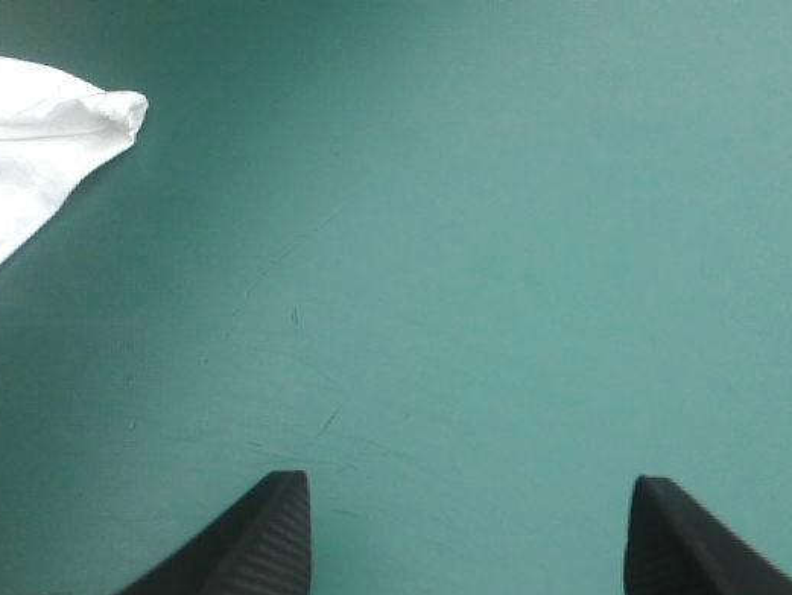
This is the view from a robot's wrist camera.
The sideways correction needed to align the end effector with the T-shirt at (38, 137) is 20.5 cm to the left.
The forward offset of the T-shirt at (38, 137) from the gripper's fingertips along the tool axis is 26.9 cm.
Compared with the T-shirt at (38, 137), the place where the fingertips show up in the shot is lower.
